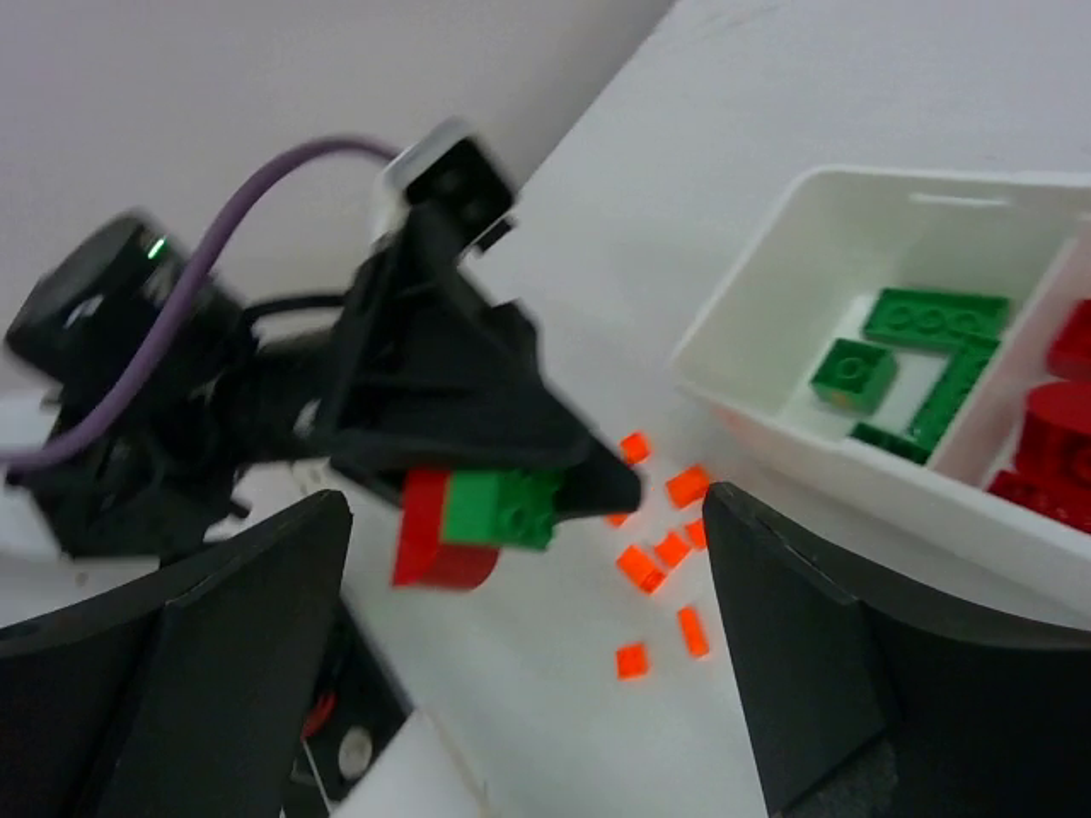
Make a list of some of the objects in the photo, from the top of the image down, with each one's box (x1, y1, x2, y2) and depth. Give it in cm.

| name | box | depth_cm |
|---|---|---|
| white plastic bin | [673, 169, 1091, 610] | 36.8 |
| small orange piece | [667, 465, 711, 508] | 39.0 |
| small orange piece | [653, 530, 692, 569] | 38.2 |
| small orange piece | [615, 545, 665, 595] | 38.0 |
| small orange piece | [677, 605, 711, 658] | 34.9 |
| small orange piece | [615, 642, 649, 680] | 36.1 |

